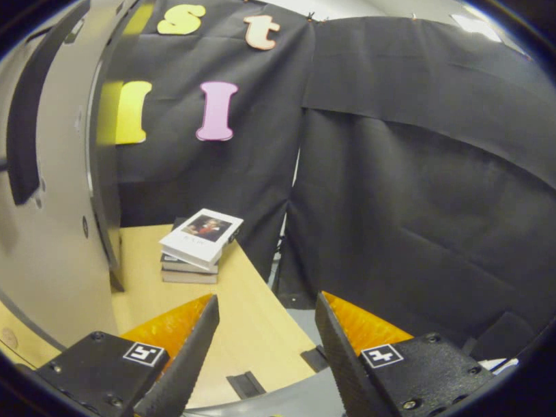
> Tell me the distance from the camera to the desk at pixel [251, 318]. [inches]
18.3 inches.
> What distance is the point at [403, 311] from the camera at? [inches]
35.5 inches.
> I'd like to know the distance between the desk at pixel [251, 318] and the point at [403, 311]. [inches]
34.8 inches.
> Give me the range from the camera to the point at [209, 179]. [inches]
38.7 inches.
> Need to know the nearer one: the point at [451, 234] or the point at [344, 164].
The point at [451, 234].
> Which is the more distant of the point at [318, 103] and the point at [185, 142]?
The point at [318, 103].
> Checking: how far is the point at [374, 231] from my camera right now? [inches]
38.3 inches.
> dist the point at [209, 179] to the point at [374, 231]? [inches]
31.7 inches.
